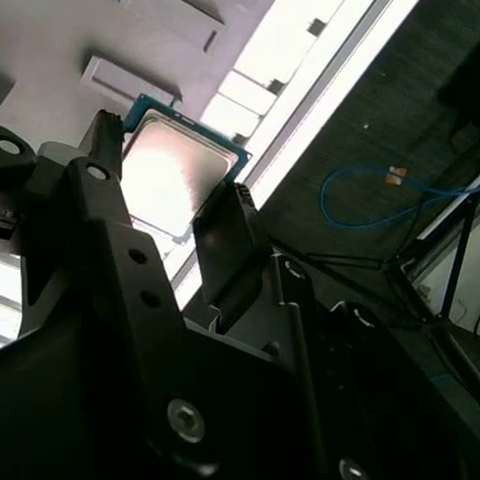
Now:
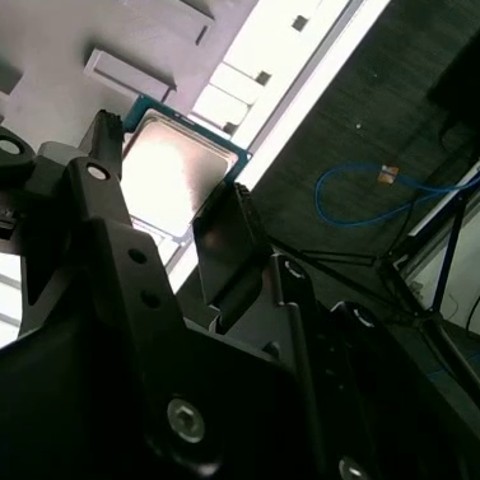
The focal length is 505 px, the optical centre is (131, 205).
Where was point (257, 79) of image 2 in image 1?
[270, 88]
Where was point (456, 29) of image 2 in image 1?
[467, 28]
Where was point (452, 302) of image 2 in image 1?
[460, 306]
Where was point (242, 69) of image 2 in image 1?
[253, 77]
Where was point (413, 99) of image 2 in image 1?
[422, 100]
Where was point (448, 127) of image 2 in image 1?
[458, 128]
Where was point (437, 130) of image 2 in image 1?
[446, 131]
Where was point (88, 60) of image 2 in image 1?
[86, 68]
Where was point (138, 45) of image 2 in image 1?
[140, 51]
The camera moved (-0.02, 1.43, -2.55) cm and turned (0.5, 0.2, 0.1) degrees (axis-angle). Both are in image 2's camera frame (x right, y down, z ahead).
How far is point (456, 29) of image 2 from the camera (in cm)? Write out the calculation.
Match in image 1: (467, 28)
Lens distortion: too large to triangulate
Depth by eye: about 111.0 cm
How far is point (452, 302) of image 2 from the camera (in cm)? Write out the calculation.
Match in image 1: (460, 306)
Lens distortion: small
With the camera's turn undone = (460, 306) rotated by (-0.5, -0.2, -0.1) degrees = (458, 310)
Disparity in y = 310 - 302 = 8 px, too small to triangulate
Depth by eye: about 133.7 cm
